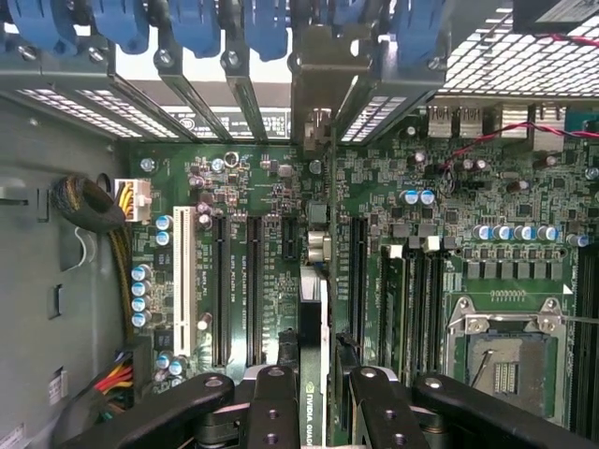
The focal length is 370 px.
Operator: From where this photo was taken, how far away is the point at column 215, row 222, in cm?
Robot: 21.9 centimetres
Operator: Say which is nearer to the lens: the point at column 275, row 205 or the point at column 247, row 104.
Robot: the point at column 247, row 104
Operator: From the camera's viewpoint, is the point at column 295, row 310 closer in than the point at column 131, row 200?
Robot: no
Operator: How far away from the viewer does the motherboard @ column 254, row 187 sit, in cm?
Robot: 22.1 centimetres
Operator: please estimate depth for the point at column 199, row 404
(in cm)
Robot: 8.7 centimetres
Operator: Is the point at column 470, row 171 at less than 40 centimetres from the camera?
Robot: yes
